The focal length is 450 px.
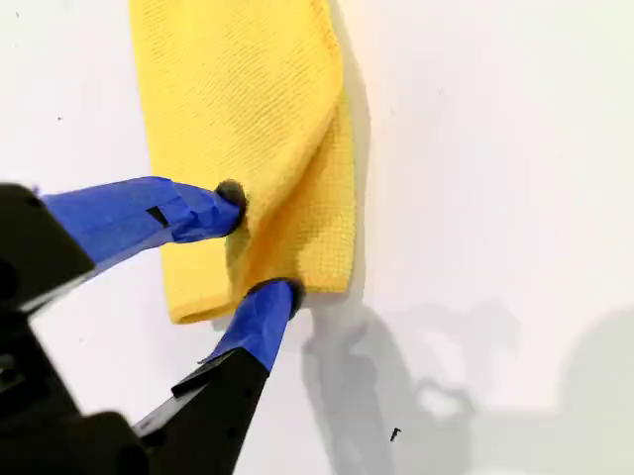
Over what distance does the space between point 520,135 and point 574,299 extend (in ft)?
0.197

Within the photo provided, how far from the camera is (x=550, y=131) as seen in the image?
0.506ft

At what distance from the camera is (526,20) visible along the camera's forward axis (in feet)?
0.508

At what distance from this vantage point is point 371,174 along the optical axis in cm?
18.2

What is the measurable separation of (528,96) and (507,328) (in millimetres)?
83

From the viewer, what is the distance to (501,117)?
0.161m

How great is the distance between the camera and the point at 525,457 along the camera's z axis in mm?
167

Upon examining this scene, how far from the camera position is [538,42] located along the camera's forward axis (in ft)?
0.504

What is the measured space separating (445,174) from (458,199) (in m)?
0.011

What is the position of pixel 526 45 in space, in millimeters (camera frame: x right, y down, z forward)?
(71, -66, 155)

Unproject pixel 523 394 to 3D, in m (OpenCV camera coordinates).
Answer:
(0.075, 0.058, 0.166)

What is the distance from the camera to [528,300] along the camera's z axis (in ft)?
0.530

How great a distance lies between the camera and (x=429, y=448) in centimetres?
18.3

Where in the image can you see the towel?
(249, 88)

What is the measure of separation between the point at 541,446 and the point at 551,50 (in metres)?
0.140
